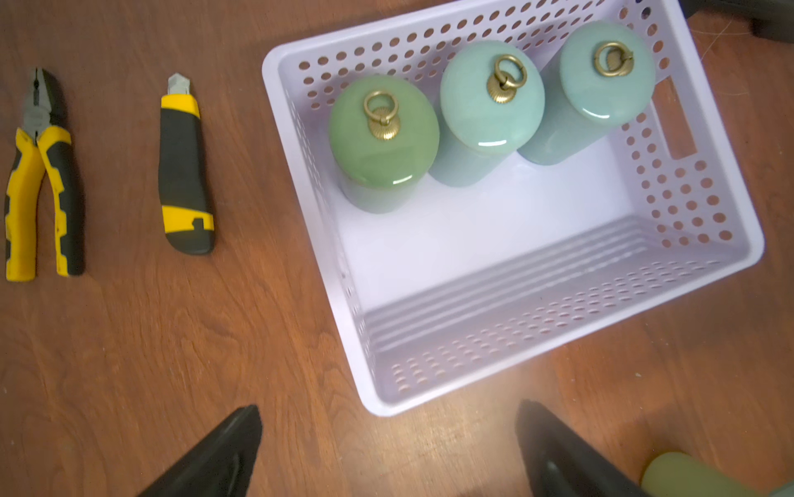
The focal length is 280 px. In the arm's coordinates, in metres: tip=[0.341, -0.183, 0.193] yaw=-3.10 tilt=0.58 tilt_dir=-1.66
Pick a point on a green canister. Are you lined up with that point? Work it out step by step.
Green canister: pixel (384, 123)
Where the gripper would land: (376, 329)
Error right in the image ≈ 0.003 m
Error up in the image ≈ 0.141 m
Image right, in the arm's axes = (cos(yaw), sin(yaw)) = (cos(-3.10), sin(-3.10)) = (-0.999, -0.042)
Image up, in the arm's axes = (-sin(yaw), cos(yaw)) = (0.042, -0.999)
Move = error right × image right + error up × image up = 0.003 × (-0.999, -0.042) + 0.141 × (0.042, -0.999) = (0.003, -0.141) m
Target = tip + move = (0.341, -0.183) + (0.003, -0.141) = (0.344, -0.324) m
Length of the move = √(0.003² + (-0.141)²) = 0.141 m
Lined up (within 0.02 m)? 0.141 ≥ 0.02, so no
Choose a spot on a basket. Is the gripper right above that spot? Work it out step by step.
Basket: pixel (469, 280)
Where the gripper would land: (376, 329)
Error right in the image ≈ 0.095 m
Error up in the image ≈ 0.044 m
Image right, in the arm's axes = (cos(yaw), sin(yaw)) = (cos(-3.10), sin(-3.10)) = (-0.999, -0.042)
Image up, in the arm's axes = (-sin(yaw), cos(yaw)) = (0.042, -0.999)
Move = error right × image right + error up × image up = 0.095 × (-0.999, -0.042) + 0.044 × (0.042, -0.999) = (-0.093, -0.048) m
Target = tip + move = (0.341, -0.183) + (-0.093, -0.048) = (0.248, -0.231) m
Length of the move = √((-0.093)² + (-0.048)²) = 0.105 m
Lined up (within 0.02 m)? 0.105 ≥ 0.02, so no
